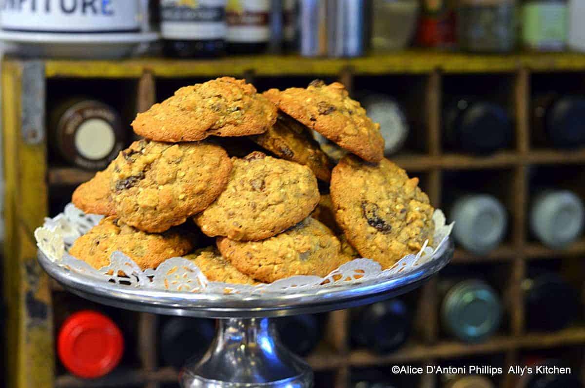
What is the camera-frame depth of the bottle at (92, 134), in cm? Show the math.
Edges: (52, 134), (124, 134)
Actual size across the line of sight ≈ 11.4 cm
Apparent size = 124 − 52 = 72 px
Focal length ≈ 750 px
Depth = focal length × actual size / apparent size = 750 × 11.4 / 72 = 118.8 cm
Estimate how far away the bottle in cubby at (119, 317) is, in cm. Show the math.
Edges: (54, 331), (138, 331)
Actual size across the line of sight ≈ 13.7 cm
Apparent size = 138 − 54 = 84 px
Depth = focal length × actual size / apparent size = 750 × 13.7 / 84 = 122.3 cm
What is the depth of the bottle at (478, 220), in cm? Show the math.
Edges: (478, 194), (478, 253)
Actual size across the line of sight ≈ 10.9 cm
Apparent size = 253 − 194 = 59 px
Depth = focal length × actual size / apparent size = 750 × 10.9 / 59 = 138.6 cm
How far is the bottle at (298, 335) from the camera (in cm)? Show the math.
Edges: (276, 327), (321, 327)
Actual size across the line of sight ≈ 7.7 cm
Apparent size = 321 − 276 = 45 px
Depth = focal length × actual size / apparent size = 750 × 7.7 / 45 = 128.3 cm
